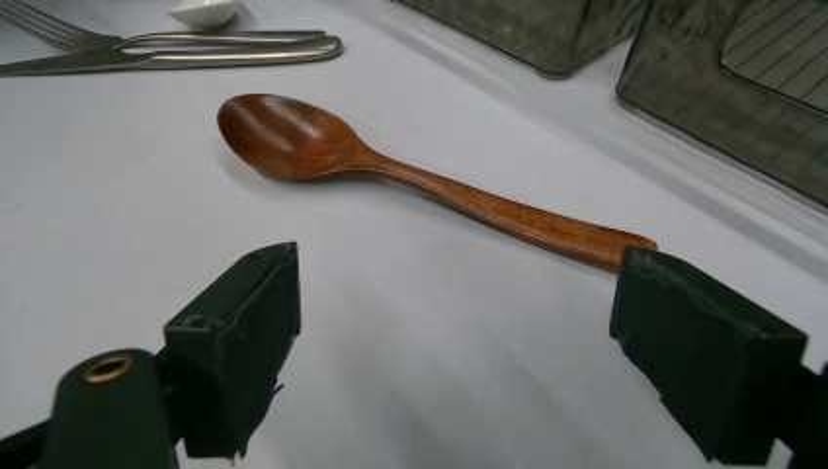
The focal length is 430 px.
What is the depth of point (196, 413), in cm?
6.2
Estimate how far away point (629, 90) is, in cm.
19.1
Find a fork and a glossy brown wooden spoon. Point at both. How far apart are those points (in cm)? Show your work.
Fork: pixel (71, 38), depth ≈ 26.2 cm
Glossy brown wooden spoon: pixel (286, 135), depth ≈ 17.6 cm
Difference across the image ≈ 17.9 cm
Depth difference = 26.2 - 17.6 = 8.6 cm
Straight-line distance = √(difference across the image² + depth difference²) = √(17.9² + 8.6²) = 19.9 cm
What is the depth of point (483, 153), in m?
0.186
